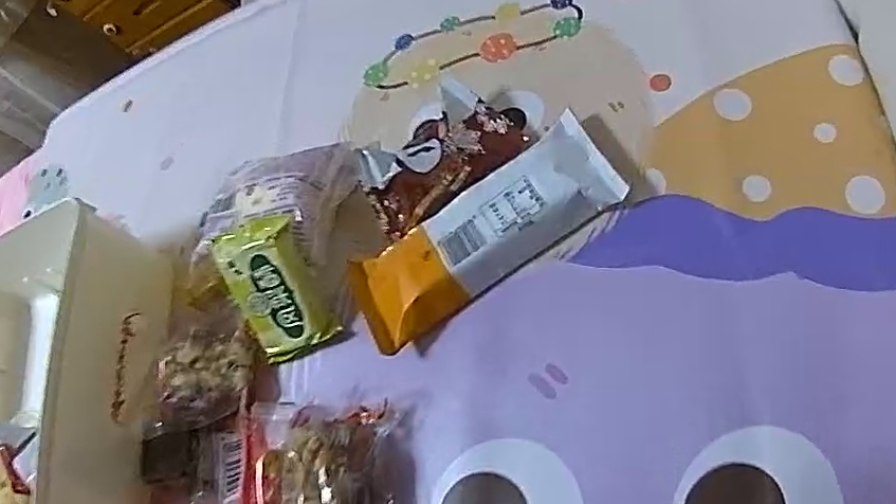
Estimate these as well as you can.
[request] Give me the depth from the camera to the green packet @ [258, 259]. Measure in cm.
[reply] 29.6 cm
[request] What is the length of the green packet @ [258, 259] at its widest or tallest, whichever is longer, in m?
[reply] 0.069 m
